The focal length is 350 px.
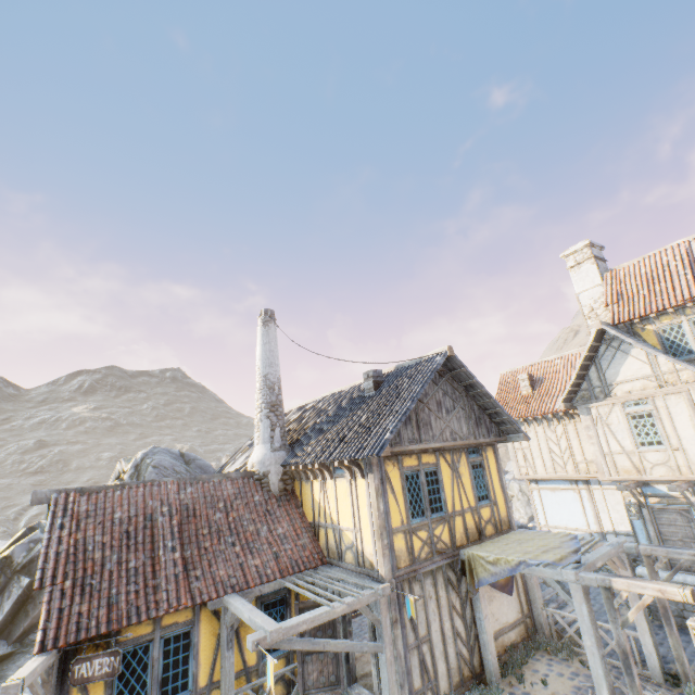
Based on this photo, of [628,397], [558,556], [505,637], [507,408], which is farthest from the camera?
[507,408]

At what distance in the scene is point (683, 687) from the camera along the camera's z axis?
791 cm

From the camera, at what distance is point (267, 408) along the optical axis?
1310cm

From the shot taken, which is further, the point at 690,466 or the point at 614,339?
the point at 614,339

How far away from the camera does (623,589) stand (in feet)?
22.8

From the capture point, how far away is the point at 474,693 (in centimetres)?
833

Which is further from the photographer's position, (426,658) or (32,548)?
(32,548)

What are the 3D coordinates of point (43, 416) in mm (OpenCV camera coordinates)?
(-65781, 14945, 75312)

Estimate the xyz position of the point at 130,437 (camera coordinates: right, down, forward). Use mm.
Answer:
(-46719, 19320, 74938)

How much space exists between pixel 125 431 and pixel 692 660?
90.0 metres

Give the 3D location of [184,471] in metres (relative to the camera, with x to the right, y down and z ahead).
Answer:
(-8.27, 6.29, 17.58)

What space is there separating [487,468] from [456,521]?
2.42m

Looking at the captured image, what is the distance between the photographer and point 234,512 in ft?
35.8

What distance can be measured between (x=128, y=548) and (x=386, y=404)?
7.74 meters

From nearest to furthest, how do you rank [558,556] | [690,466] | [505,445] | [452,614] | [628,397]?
[558,556], [452,614], [690,466], [628,397], [505,445]

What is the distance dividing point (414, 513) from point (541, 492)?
39.0 ft

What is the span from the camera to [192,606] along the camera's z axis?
8250 mm

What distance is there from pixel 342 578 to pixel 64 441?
78.2 meters

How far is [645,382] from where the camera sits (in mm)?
13156

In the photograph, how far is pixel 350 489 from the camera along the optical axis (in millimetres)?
9828

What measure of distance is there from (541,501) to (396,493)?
12.5 metres

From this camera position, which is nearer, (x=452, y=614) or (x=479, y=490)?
(x=452, y=614)

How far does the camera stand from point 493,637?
384 inches
